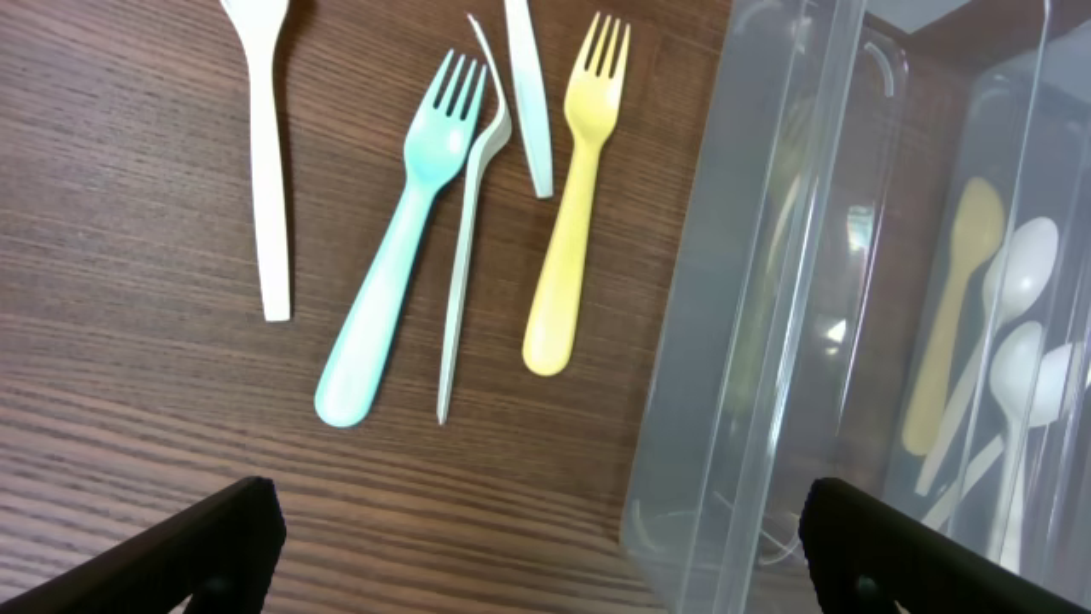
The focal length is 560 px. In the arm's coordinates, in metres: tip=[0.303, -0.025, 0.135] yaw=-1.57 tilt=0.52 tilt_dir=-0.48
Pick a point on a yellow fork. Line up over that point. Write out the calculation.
Yellow fork: pixel (592, 99)
Going straight down, the gripper lands at: (454, 386)
Offset right in the picture ≈ 0.059 m
Offset up in the picture ≈ 0.128 m
Picture right, in the arm's axes = (cos(yaw), sin(yaw)) = (cos(-1.57), sin(-1.57)) = (0.001, -1.000)
Picture up, in the arm's axes = (-sin(yaw), cos(yaw)) = (1.000, 0.001)
Move = offset right × picture right + offset up × picture up = 0.059 × (0.001, -1.000) + 0.128 × (1.000, 0.001) = (0.128, -0.059) m
Goal = tip + move = (0.303, -0.025) + (0.128, -0.059) = (0.431, -0.084) m
Distance to move = √(0.128² + (-0.059)²) = 0.141 m
Lined up before the move (within 0.02 m)? 0.141 ≥ 0.02, so no
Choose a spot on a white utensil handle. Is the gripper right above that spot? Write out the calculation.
White utensil handle: pixel (266, 169)
Going straight down, the gripper lands at: (454, 386)
Offset right in the picture ≈ -0.074 m
Offset up in the picture ≈ 0.086 m
Picture right, in the arm's axes = (cos(yaw), sin(yaw)) = (cos(-1.57), sin(-1.57)) = (0.001, -1.000)
Picture up, in the arm's axes = (-sin(yaw), cos(yaw)) = (1.000, 0.001)
Move = offset right × picture right + offset up × picture up = -0.074 × (0.001, -1.000) + 0.086 × (1.000, 0.001) = (0.086, 0.074) m
Goal = tip + move = (0.303, -0.025) + (0.086, 0.074) = (0.389, 0.049) m
Distance to move = √(0.086² + 0.074²) = 0.113 m
Lined up (within 0.02 m)? 0.113 ≥ 0.02, so no
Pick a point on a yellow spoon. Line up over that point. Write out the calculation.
Yellow spoon: pixel (979, 219)
Going straight down, the gripper lands at: (454, 386)
Offset right in the picture ≈ 0.291 m
Offset up in the picture ≈ 0.087 m
Picture right, in the arm's axes = (cos(yaw), sin(yaw)) = (cos(-1.57), sin(-1.57)) = (0.001, -1.000)
Picture up, in the arm's axes = (-sin(yaw), cos(yaw)) = (1.000, 0.001)
Move = offset right × picture right + offset up × picture up = 0.291 × (0.001, -1.000) + 0.087 × (1.000, 0.001) = (0.087, -0.291) m
Goal = tip + move = (0.303, -0.025) + (0.087, -0.291) = (0.390, -0.316) m
Distance to move = √(0.087² + (-0.291)²) = 0.304 m
Lined up before the move (within 0.02 m)? 0.304 ≥ 0.02, so no
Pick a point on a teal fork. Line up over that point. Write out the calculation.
Teal fork: pixel (440, 130)
Going straight down, the gripper lands at: (454, 386)
Offset right in the picture ≈ -0.008 m
Offset up in the picture ≈ 0.107 m
Picture right, in the arm's axes = (cos(yaw), sin(yaw)) = (cos(-1.57), sin(-1.57)) = (0.001, -1.000)
Picture up, in the arm's axes = (-sin(yaw), cos(yaw)) = (1.000, 0.001)
Move = offset right × picture right + offset up × picture up = -0.008 × (0.001, -1.000) + 0.107 × (1.000, 0.001) = (0.107, 0.008) m
Goal = tip + move = (0.303, -0.025) + (0.107, 0.008) = (0.410, -0.017) m
Distance to move = √(0.107² + 0.008²) = 0.107 m
Lined up before the move (within 0.02 m)? 0.107 ≥ 0.02, so no
